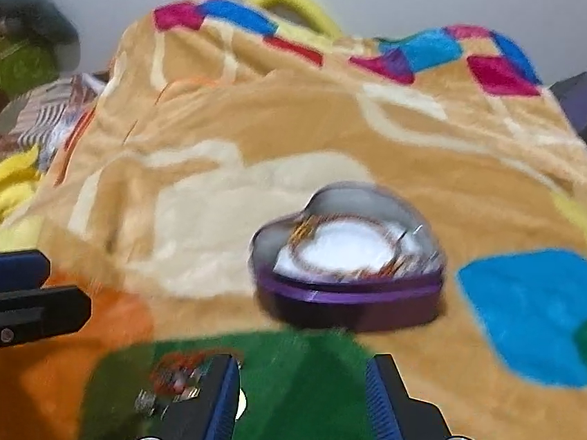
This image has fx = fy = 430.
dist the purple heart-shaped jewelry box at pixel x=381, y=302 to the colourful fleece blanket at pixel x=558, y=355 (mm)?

Around 98 mm.

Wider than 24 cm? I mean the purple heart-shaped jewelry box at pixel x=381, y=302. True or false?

False.

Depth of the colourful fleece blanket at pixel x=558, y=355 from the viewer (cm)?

Around 18 cm.

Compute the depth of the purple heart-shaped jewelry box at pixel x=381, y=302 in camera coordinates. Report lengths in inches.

Around 8 in.

